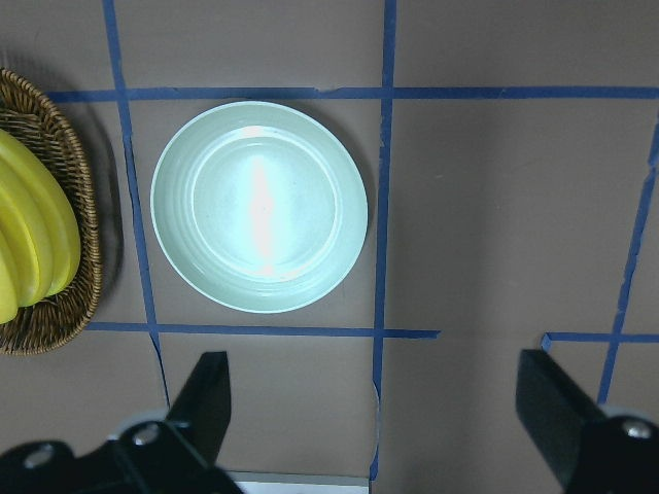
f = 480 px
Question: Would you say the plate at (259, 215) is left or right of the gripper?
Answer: left

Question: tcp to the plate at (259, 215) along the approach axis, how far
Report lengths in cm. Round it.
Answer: 30 cm

